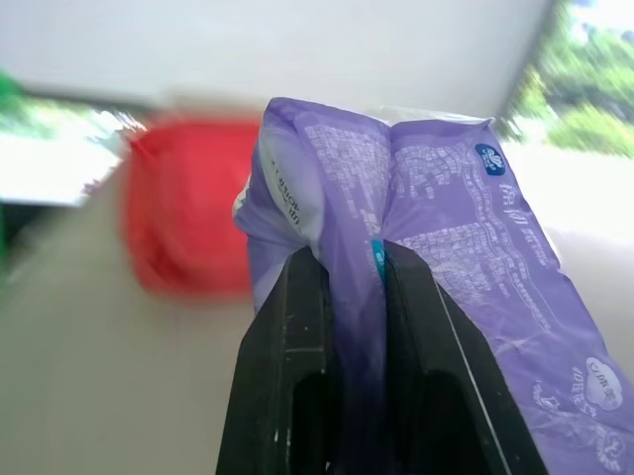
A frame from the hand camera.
Prompt: If I drew a straight line from pixel (119, 230) to pixel (110, 189), how long would it be? Give it in inches.
Response: I'd say 2.6 in.

Prompt: Pixel (110, 189) further away than pixel (488, 142)?
Response: yep

Prompt: the camera and pixel (342, 201) less than 2 in apart?
Response: nope

